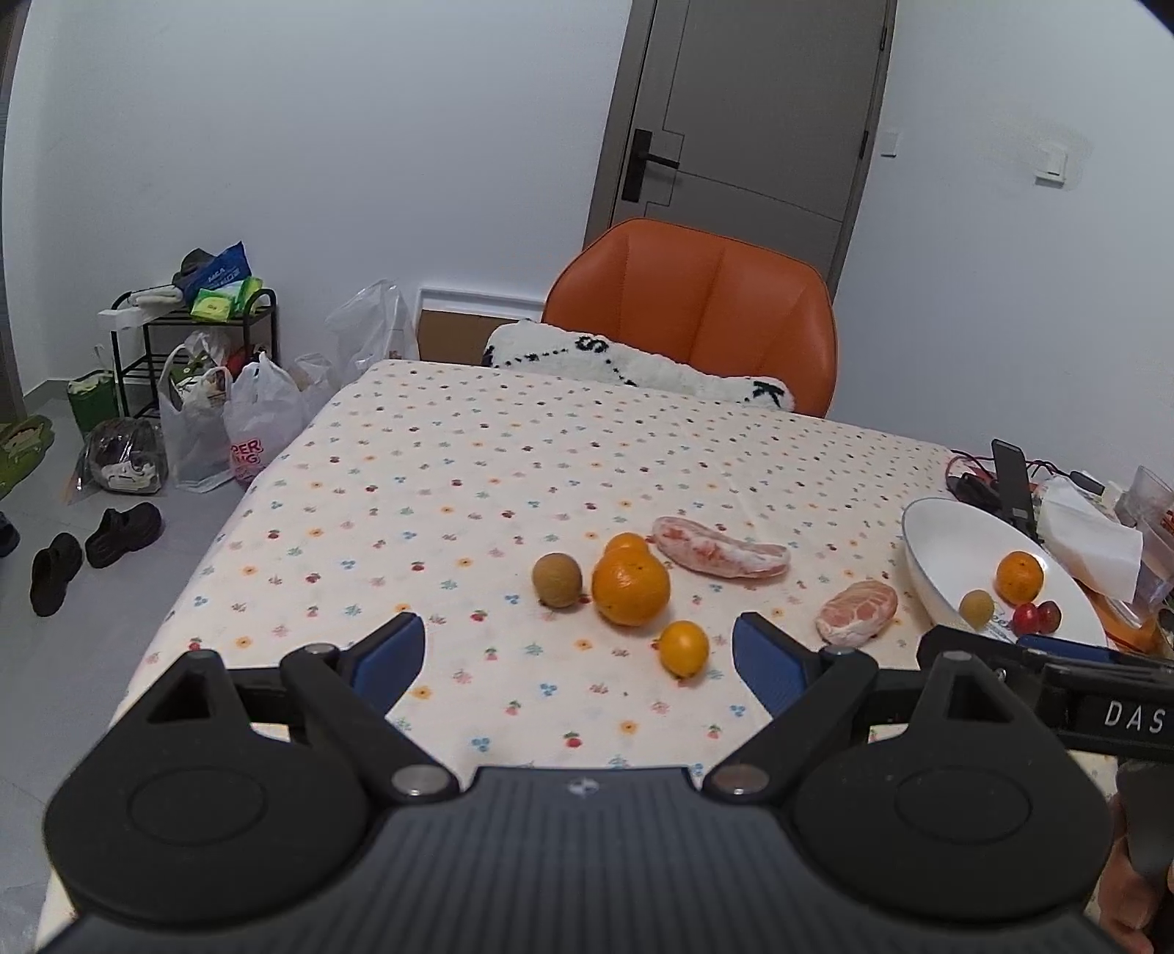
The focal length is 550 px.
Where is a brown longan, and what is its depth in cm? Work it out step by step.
Pixel: (557, 580)
Edges: (550, 553), (565, 608)
Size in pixels = sqrt((565 - 550)**2 + (608 - 553)**2) = 57 px
Physical size ~ 2.9 cm
Depth = focal length * physical size / size in pixels = 550 * 2.9 / 57 = 28.0 cm
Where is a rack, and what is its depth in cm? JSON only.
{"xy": [210, 321], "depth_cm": 136.8}
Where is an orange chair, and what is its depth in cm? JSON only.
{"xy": [698, 309], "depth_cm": 87.1}
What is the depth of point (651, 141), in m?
1.420
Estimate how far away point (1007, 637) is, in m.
0.297
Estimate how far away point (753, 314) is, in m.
0.827
